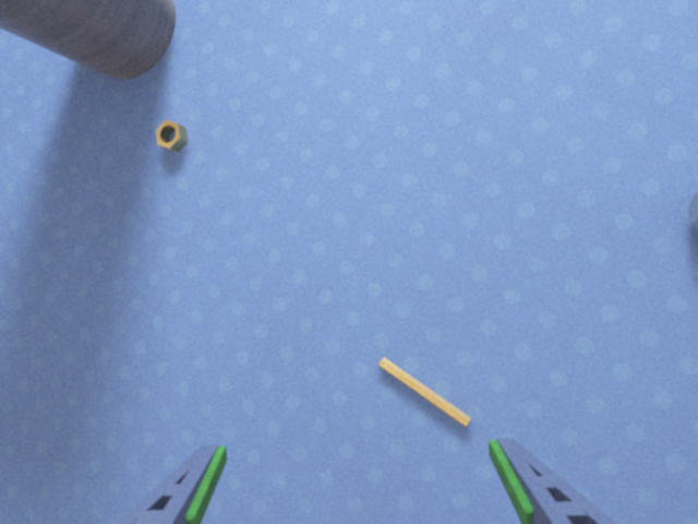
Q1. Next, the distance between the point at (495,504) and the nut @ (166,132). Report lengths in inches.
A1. 8.7 in.

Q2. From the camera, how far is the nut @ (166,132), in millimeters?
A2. 217 mm.

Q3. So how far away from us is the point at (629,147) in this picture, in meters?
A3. 0.166 m.

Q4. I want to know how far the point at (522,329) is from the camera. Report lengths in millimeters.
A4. 171 mm.

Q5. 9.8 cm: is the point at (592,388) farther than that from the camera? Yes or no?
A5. Yes.

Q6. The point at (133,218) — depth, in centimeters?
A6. 22.2 cm.

